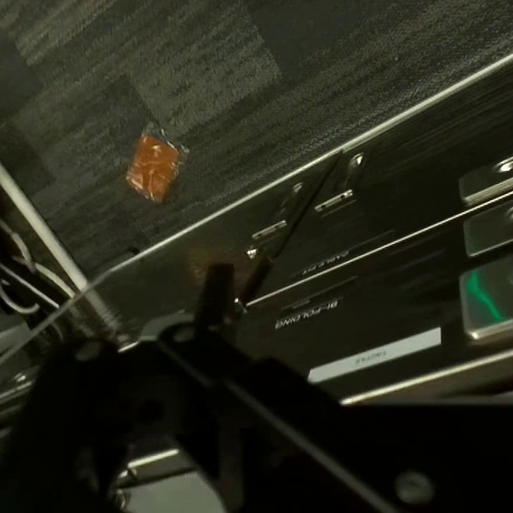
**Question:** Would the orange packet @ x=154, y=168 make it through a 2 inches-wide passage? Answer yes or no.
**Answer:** No.

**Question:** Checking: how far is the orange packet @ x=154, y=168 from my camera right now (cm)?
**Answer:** 117.9 centimeters.

